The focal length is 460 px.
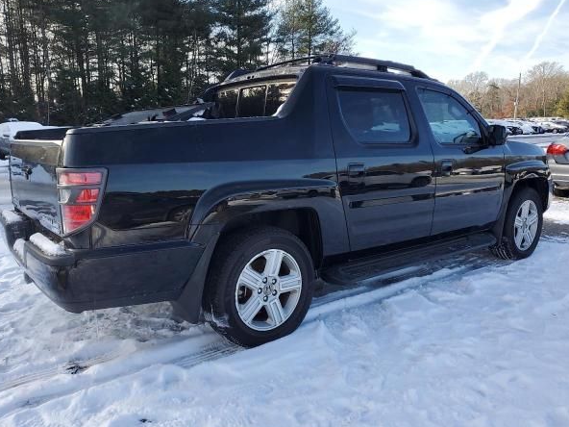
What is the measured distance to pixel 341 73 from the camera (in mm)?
3478

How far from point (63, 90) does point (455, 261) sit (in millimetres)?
31185

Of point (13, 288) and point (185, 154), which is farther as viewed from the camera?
point (13, 288)

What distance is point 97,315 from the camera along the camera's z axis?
3.45 m

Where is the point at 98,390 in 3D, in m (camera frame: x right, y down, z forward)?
(-1.00, 0.96, 2.49)

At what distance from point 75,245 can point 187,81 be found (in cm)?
3424

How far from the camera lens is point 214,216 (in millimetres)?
2741

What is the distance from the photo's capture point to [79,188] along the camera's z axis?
2.43m

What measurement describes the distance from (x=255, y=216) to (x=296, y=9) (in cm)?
3977

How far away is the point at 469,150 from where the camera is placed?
4.35m

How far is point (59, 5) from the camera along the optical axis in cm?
3041

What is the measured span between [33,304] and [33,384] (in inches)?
48.1

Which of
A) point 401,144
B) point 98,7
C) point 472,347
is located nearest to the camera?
point 472,347

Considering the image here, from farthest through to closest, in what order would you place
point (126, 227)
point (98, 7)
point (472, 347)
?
point (98, 7)
point (472, 347)
point (126, 227)

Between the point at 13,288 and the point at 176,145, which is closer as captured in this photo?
the point at 176,145

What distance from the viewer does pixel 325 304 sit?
3.69 metres

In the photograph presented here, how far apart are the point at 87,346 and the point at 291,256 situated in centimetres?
146

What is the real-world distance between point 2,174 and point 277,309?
43.8 feet

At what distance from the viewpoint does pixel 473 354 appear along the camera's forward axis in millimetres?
2888

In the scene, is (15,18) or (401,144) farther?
(15,18)

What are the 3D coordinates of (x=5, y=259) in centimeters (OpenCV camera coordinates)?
(-292, 48, 483)

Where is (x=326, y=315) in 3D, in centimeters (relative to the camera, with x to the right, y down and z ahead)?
(31, 77, 348)

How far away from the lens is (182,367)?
2.75m
